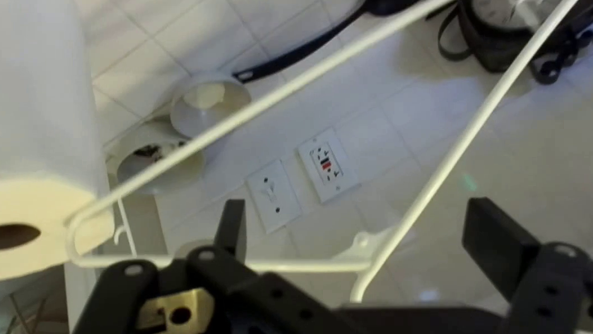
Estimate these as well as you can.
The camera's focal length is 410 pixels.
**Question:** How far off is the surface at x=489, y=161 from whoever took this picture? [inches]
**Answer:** 22.8 in

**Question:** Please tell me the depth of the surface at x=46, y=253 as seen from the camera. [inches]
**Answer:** 13.8 in

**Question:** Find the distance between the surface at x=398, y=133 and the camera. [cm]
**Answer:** 64.5 cm

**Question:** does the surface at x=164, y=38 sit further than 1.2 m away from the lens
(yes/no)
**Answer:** no

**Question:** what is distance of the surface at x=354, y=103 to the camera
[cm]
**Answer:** 69.0 cm

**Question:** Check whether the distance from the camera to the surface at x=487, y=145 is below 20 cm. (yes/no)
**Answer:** no

